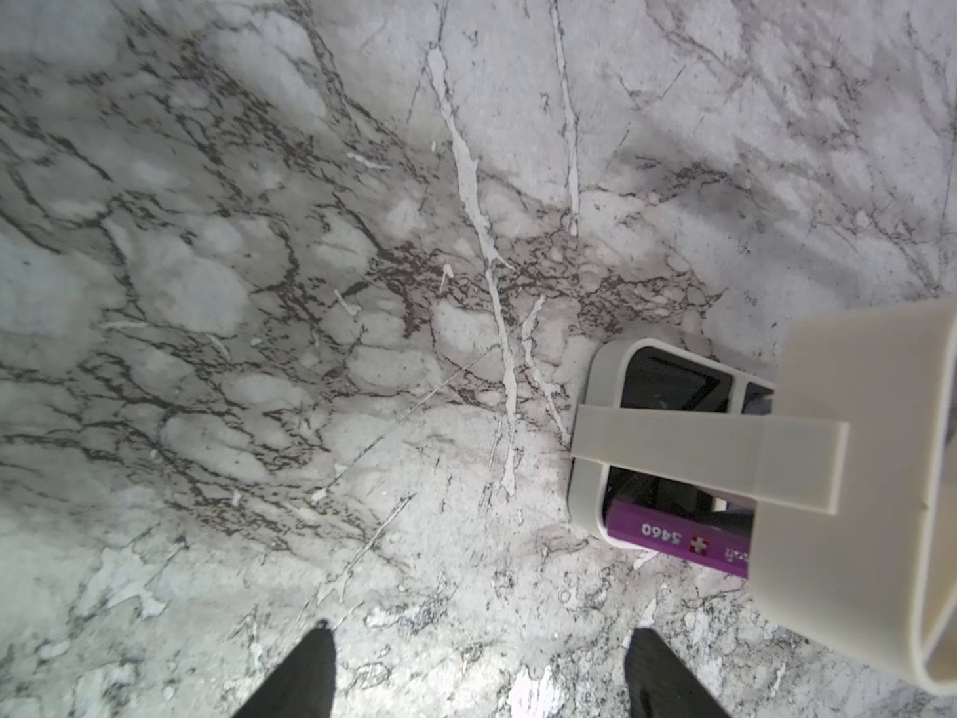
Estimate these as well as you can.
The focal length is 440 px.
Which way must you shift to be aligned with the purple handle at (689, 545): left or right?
right
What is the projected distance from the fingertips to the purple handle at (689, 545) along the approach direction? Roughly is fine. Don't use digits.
two inches
